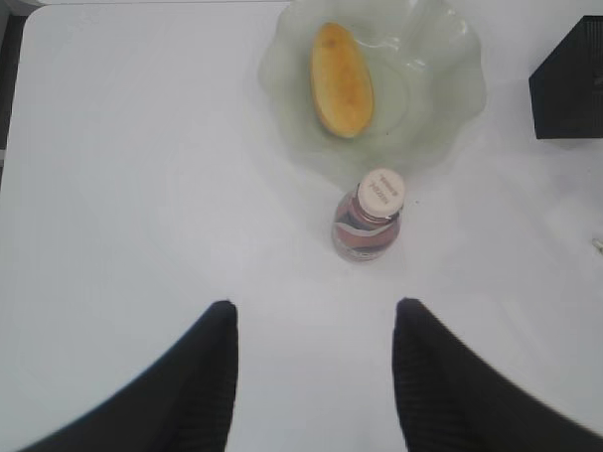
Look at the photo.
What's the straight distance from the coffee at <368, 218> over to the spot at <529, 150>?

25.7 cm

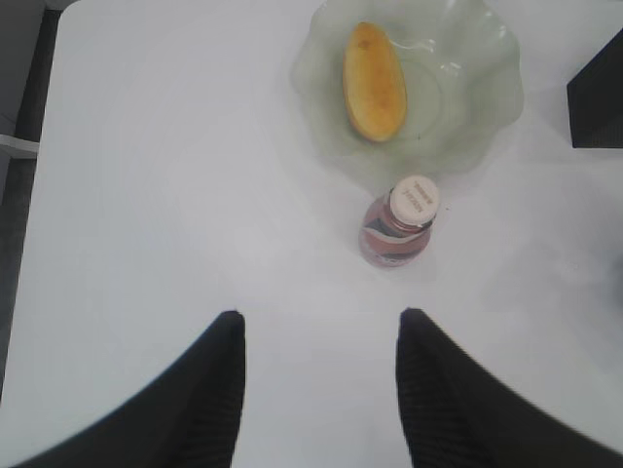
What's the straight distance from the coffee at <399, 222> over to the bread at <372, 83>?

17.2 cm

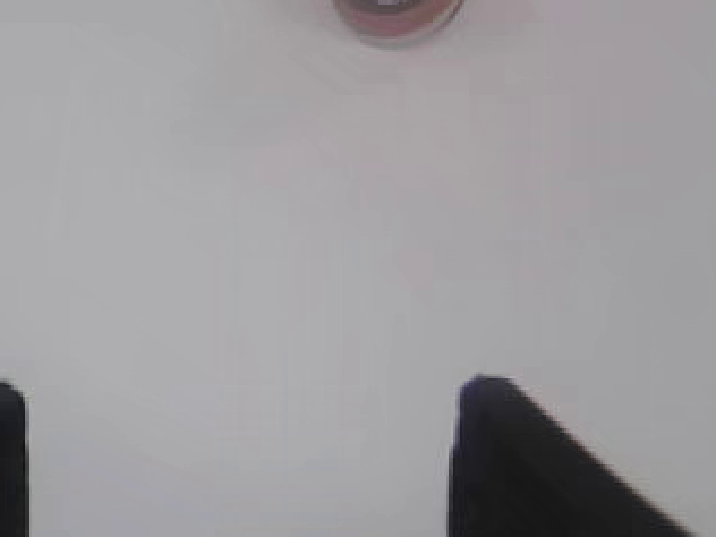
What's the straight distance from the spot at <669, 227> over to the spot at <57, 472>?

25.7 cm

